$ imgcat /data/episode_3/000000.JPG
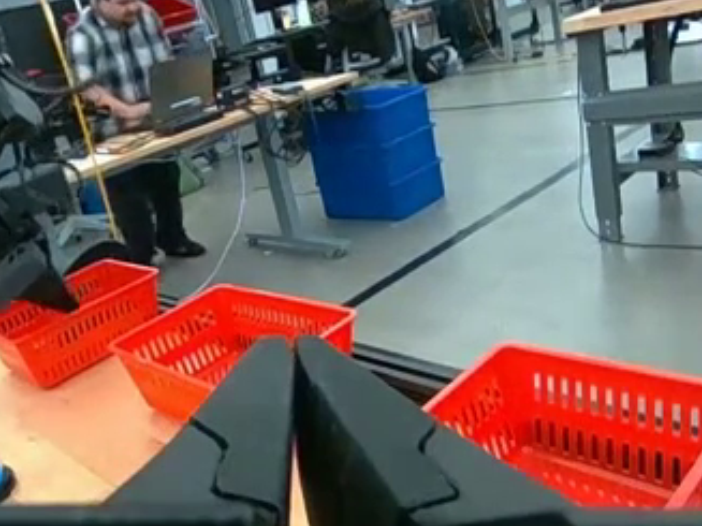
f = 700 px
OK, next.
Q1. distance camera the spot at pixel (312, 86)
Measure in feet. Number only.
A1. 9.2

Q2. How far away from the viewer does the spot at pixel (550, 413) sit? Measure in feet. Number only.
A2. 1.2

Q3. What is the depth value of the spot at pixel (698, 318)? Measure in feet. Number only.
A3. 6.6

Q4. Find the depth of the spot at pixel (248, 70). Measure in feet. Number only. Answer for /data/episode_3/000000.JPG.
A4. 11.5

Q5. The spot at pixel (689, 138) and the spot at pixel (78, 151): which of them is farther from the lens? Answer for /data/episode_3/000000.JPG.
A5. spot at pixel (689, 138)

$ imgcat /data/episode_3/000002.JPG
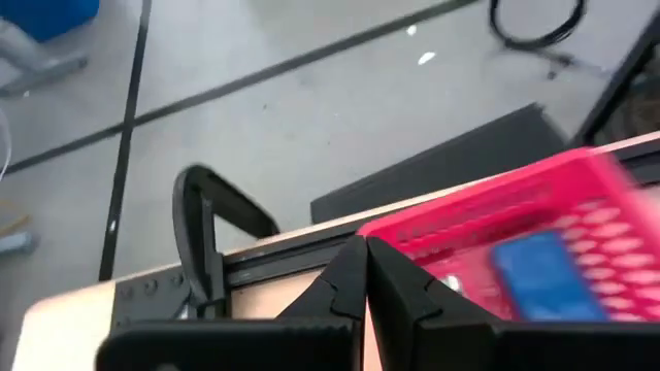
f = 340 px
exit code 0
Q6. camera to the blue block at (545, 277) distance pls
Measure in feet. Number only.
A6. 0.5

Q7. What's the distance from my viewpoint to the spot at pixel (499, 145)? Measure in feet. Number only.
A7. 1.8

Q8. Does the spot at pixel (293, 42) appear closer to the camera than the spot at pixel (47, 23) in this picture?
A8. Yes.

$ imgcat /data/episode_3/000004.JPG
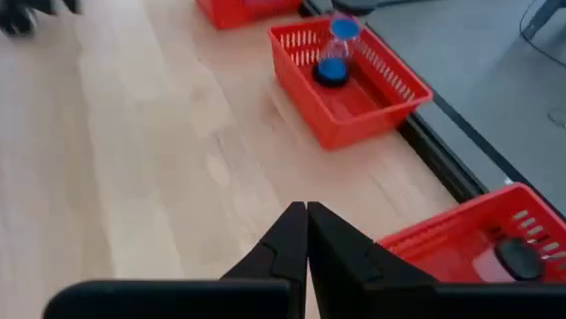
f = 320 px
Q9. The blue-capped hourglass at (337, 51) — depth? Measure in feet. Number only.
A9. 1.2

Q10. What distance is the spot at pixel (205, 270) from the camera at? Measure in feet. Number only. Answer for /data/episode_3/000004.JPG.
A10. 0.8

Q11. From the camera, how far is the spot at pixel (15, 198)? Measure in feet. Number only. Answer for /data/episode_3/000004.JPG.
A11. 0.8

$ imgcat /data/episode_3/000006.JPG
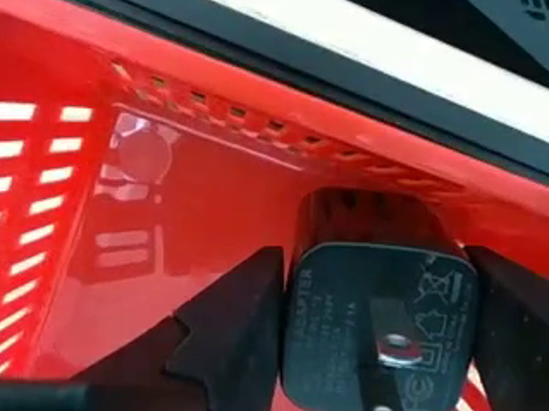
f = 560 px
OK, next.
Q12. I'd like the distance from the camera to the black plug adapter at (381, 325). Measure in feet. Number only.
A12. 0.3

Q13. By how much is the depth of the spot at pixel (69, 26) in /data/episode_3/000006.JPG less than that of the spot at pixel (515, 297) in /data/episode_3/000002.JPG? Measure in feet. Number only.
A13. 0.3

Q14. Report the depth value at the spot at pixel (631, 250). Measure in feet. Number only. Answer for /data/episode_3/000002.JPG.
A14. 0.5

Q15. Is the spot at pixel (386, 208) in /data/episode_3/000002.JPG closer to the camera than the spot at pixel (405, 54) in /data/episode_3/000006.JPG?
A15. No.

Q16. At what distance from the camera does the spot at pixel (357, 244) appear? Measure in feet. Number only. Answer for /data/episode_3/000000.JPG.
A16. 10.2

